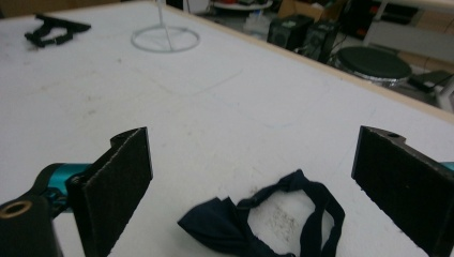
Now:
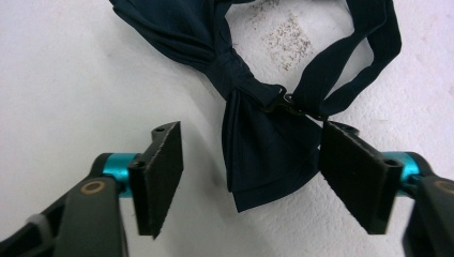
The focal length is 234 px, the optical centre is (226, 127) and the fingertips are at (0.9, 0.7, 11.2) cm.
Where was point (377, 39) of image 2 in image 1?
[330, 209]
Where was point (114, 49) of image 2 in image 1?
[174, 253]
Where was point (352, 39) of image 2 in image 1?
[318, 212]
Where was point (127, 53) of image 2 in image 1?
[183, 254]
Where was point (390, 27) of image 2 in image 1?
[333, 201]
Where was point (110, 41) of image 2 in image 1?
[170, 248]
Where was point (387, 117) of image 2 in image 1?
out of view
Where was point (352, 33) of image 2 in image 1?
[315, 208]
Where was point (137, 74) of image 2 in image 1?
out of view
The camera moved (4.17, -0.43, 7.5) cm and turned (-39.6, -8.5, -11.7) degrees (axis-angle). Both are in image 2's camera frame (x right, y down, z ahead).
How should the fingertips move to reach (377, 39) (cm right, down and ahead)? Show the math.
Same point in image 1: (330, 209)
Lens distortion: small, but the shift is too small to rely on once the turn is undone
Estimated depth ~ 11.5 cm
Right of the camera = (x - centre x) * depth / focal length = (377 - 226) * 11.5 / 234 = 7.4 cm
Down from the camera = (y - centre y) * depth / focal length = (39 - 127) * 11.5 / 234 = -4.3 cm
Offset = (right, down, depth) - fingertips = (7.4, -4.3, 11.5) - (0.9, 0.7, 11.2) = (6.5, -5.0, 0.3) cm
Between the fingers? no
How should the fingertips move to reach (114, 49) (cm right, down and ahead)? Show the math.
Same point in image 1: (174, 253)
Lens distortion: small
Without the rotation = (174, 253) rotated by (39.6, 8.5, 11.7) degrees = (208, 72)
Shift in x = 208 - 114 = 94 px
Pixels from centre = 208 - 226 = -18 px
Depth = (focal length * move right - pixels from centre * move ahead) / shift = (234 * 4.17 - (-18) * 7.5) / 94 = (975.78 - (-135)) / 94 = 1110.78 / 94 = 11.8 cm
Right of the camera ~ -5.8 cm
Down from the camera ~ -4.0 cm
Offset = (right, down, depth) - fingertips = (-5.8, -4.0, 11.8) - (0.9, 0.7, 11.2) = (-6.7, -4.7, 0.6) cm
Between the fingers? no
